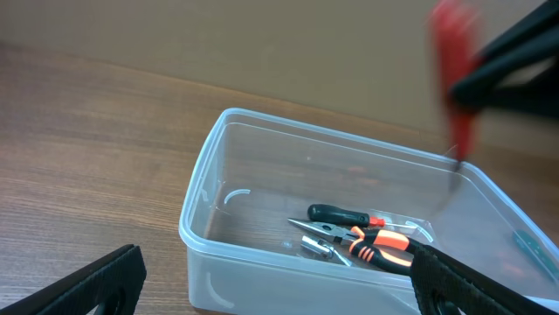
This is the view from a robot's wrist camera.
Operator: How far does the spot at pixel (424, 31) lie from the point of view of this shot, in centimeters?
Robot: 55 cm
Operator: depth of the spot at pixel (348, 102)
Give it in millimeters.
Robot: 628 mm
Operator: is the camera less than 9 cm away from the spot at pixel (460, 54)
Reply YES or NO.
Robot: NO
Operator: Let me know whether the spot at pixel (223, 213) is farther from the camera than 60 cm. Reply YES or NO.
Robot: NO
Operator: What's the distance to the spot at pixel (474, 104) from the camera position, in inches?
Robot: 7 in
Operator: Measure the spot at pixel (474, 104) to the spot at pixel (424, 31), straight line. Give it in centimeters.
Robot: 47 cm
